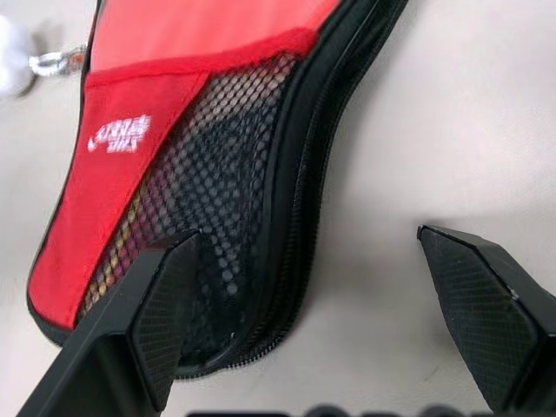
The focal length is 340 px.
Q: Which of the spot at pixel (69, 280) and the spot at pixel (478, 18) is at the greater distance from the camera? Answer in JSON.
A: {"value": "spot at pixel (69, 280)"}
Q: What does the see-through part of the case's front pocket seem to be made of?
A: It seems to be made of black mesh netting.
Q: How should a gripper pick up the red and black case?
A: Grip it gently across its black zipped sides, taking care not to snag the front pocket.
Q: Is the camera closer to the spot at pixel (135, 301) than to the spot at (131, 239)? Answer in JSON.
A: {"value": true}
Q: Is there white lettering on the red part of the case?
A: Yes, there is.
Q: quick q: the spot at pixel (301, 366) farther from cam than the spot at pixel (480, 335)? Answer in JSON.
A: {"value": true}
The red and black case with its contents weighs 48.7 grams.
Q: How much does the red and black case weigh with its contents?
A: It weighs 48.7 grams with its contents.
